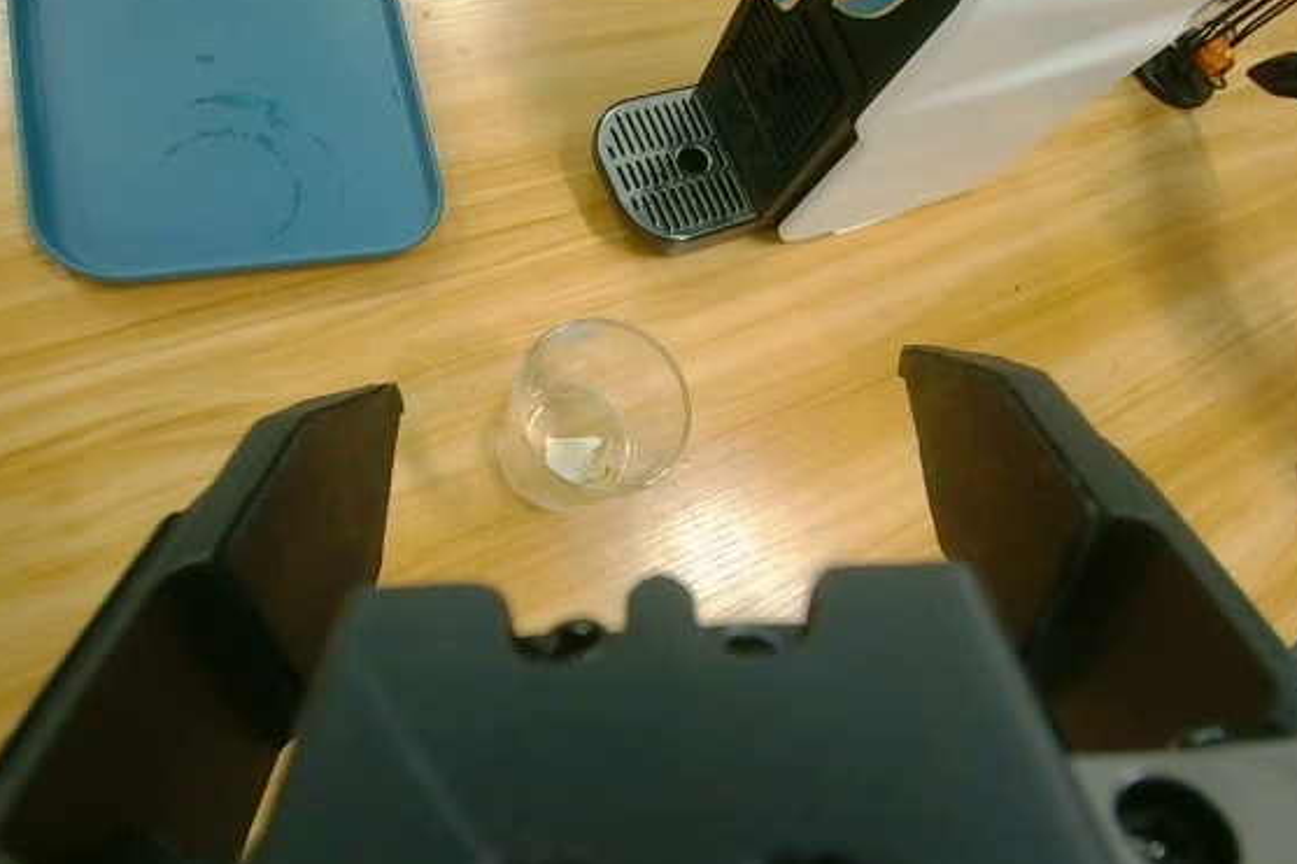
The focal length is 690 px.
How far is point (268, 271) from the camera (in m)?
0.318
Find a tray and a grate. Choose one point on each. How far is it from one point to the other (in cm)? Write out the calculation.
Tray: pixel (222, 115), depth ≈ 32.6 cm
Grate: pixel (662, 159), depth ≈ 37.0 cm
Offset across the image ≈ 21.0 cm
Depth offset = 37.0 - 32.6 = 4.4 cm
Straight-line distance = sqrt(offset across the image^2 + depth offset^2) = sqrt(21.0^2 + 4.4^2) = 21.5 cm
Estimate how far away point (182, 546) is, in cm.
7.4
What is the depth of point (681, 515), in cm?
35.5
